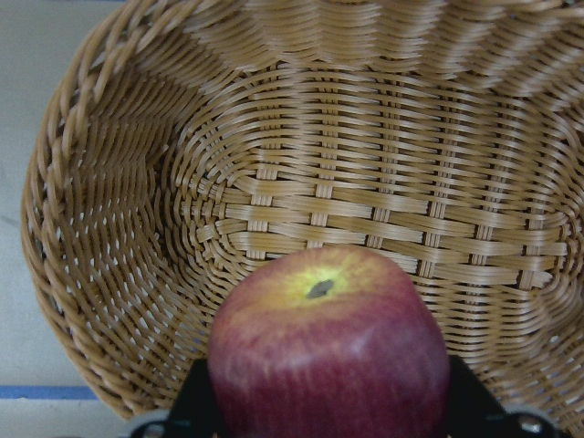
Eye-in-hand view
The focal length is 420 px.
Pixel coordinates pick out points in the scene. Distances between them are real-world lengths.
Query: Please give distance of pixel (x=426, y=285) from pixel (x=90, y=305). Reply in plain English.
Result: Somewhere around 18.3 cm.
Query: Could you estimate how far pixel (x=119, y=424) is from the camera? Reply in plain English.
Result: Looks like 27.6 cm.
Query: Give me the depth of pixel (x=531, y=329). Reply in plain English.
Result: That's 26.3 cm.
Query: What is the depth value of pixel (x=426, y=285)? Reply in plain English.
Result: I'd estimate 25.4 cm.
Query: Checking: how far is pixel (x=234, y=401) from my camera right now? Reply in plain English.
Result: The depth is 13.1 cm.
Query: Please tell me the depth of pixel (x=233, y=140) as seen from the camera. Reply in plain English.
Result: Around 22.8 cm.
Query: More than 34 cm between the camera and pixel (x=250, y=78)?
Result: no
Query: Tell me the distance between the camera and pixel (x=90, y=305). Reply in plain English.
Result: The camera is 19.7 cm from pixel (x=90, y=305).
